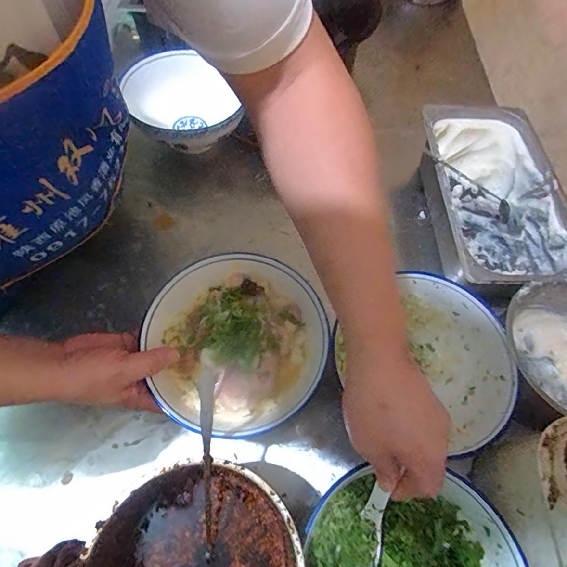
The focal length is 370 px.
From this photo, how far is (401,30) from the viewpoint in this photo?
36.23 inches

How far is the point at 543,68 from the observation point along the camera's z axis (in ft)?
2.023

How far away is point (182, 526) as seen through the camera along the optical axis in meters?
0.379

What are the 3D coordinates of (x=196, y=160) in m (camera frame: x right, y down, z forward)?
(-0.152, -0.216, 0.642)

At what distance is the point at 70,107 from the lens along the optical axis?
11.59 inches

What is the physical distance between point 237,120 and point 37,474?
0.529m

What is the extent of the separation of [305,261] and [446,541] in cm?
36.5

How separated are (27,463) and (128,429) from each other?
11.4 cm

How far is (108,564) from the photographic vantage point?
35.8 centimetres

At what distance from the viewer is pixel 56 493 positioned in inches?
17.01

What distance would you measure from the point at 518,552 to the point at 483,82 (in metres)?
0.832

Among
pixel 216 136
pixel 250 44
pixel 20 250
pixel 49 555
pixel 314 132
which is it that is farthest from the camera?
pixel 216 136

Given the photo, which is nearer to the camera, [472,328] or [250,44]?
[250,44]

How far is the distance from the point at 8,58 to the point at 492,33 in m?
0.918

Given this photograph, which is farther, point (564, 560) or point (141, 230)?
point (141, 230)

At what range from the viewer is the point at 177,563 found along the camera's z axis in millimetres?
367

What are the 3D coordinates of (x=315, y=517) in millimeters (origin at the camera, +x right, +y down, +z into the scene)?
(29, 212, 341)

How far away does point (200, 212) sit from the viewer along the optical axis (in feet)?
1.954

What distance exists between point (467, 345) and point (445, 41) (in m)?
0.800

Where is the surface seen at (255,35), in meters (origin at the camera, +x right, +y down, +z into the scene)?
(-0.019, -0.172, 0.251)

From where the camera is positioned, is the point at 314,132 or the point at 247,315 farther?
the point at 247,315

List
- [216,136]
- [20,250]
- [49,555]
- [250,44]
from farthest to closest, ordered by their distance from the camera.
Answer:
1. [216,136]
2. [49,555]
3. [20,250]
4. [250,44]

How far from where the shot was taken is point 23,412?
0.458 meters
